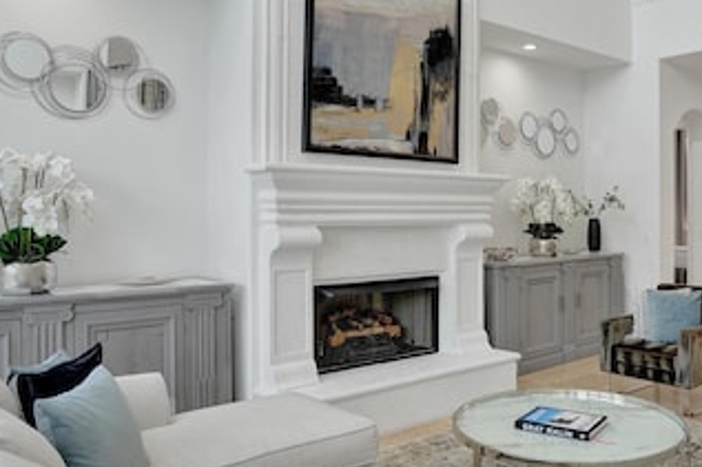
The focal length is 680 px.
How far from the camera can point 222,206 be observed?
177 inches

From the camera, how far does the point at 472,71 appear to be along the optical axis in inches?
197

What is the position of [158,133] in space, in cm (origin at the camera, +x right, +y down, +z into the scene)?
(-118, -64, 452)

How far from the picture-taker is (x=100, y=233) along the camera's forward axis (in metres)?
4.36

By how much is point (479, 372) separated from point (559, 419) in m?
1.97

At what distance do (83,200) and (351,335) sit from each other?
72.9 inches

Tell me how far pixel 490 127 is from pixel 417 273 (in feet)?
6.10

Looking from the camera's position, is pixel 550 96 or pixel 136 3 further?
pixel 550 96

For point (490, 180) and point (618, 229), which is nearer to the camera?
point (490, 180)

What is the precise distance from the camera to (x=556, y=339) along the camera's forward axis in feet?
19.2

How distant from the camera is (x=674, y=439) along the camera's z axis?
8.70ft

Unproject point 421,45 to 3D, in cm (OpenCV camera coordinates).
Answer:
(52, -134, 475)

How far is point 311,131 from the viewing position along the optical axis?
14.1ft

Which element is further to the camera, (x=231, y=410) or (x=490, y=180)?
(x=490, y=180)

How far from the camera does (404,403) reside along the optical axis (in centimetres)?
447

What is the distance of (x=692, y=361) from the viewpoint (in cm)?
392

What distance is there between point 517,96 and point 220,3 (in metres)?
2.96

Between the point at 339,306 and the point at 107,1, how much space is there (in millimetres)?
2384

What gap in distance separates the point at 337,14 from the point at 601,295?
3661 mm

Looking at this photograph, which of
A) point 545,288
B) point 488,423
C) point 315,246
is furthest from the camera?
point 545,288

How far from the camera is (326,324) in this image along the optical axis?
15.2 ft

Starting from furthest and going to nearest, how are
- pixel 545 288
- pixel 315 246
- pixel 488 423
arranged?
pixel 545 288 → pixel 315 246 → pixel 488 423

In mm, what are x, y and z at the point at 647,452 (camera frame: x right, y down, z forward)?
(1165, 862, 2529)
